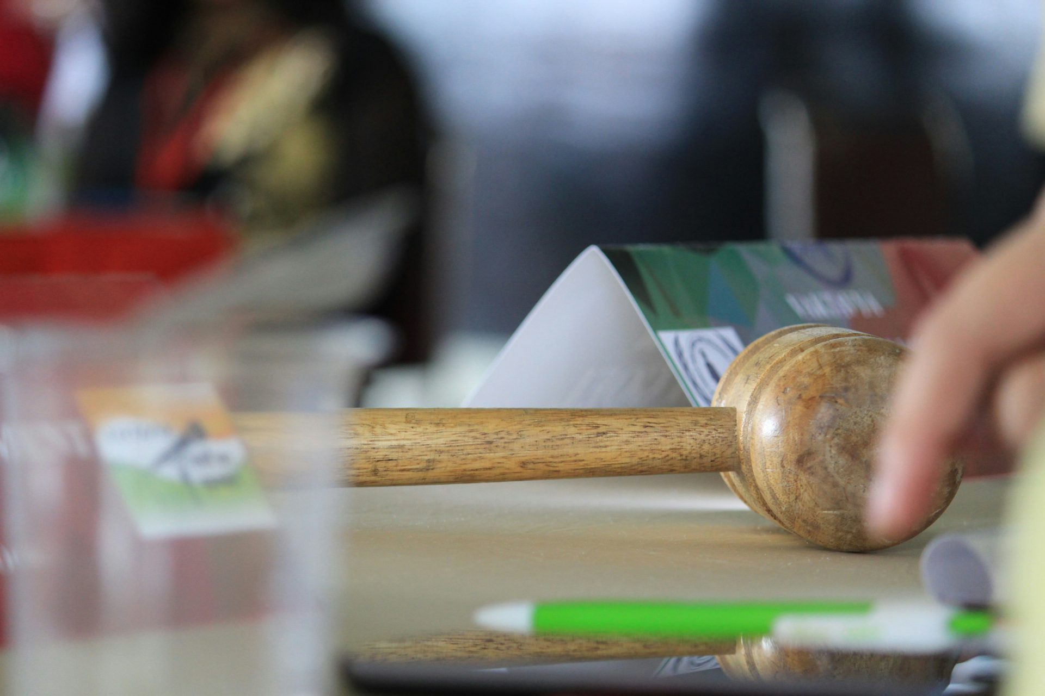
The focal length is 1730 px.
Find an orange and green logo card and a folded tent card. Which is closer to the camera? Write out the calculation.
Orange and green logo card: pixel (174, 459), depth: about 37.7 cm
Folded tent card: pixel (699, 314), depth: about 62.4 cm
Comparison: 37.7 < 62.4
Closer to the camera: orange and green logo card
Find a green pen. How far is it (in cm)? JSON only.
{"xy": [751, 622], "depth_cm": 43.2}
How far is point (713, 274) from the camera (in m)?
0.646
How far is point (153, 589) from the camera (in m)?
0.367
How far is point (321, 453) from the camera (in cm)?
38.1
